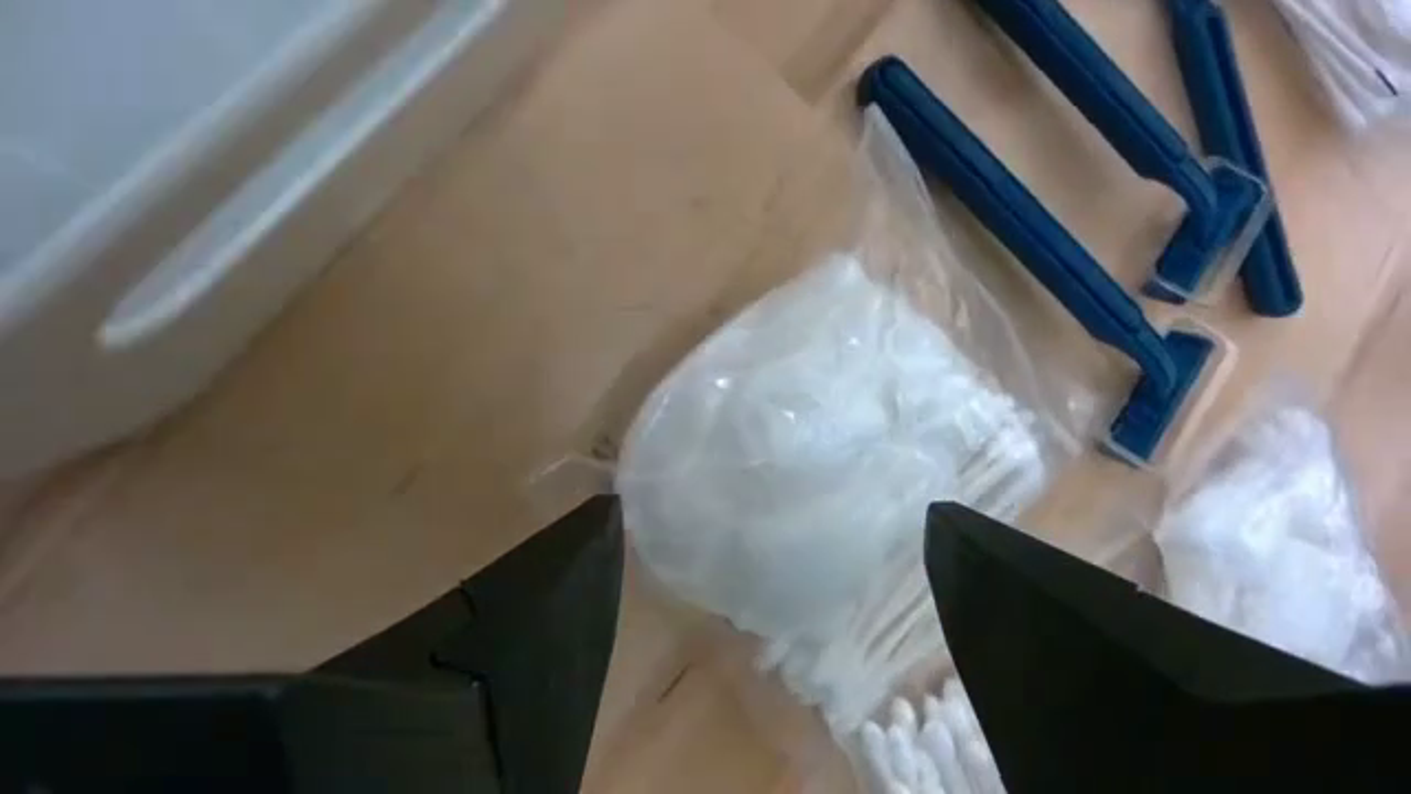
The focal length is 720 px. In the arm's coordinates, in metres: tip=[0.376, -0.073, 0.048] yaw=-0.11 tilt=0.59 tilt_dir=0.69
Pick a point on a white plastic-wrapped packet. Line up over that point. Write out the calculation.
White plastic-wrapped packet: at (1262, 539)
Going straight down, the gripper lands at: (752, 523)
Gap right in the picture ≈ 0.138 m
Gap up in the picture ≈ -0.011 m
Picture right, in the arm's axes = (cos(yaw), sin(yaw)) = (cos(-0.11), sin(-0.11)) = (0.994, -0.110)
Picture up, in the arm's axes = (-sin(yaw), cos(yaw)) = (0.110, 0.994)
Move = gap right · picture right + gap up · picture up = 0.138 · (0.994, -0.110) + (-0.011) · (0.110, 0.994) = (0.136, -0.026) m
Target = tip + move = (0.376, -0.073) + (0.136, -0.026) = (0.512, -0.099) m
Length of the move = √(0.136² + (-0.026)²) = 0.138 m
Lined up before the move (within 0.02 m)? 0.138 ≥ 0.02, so no
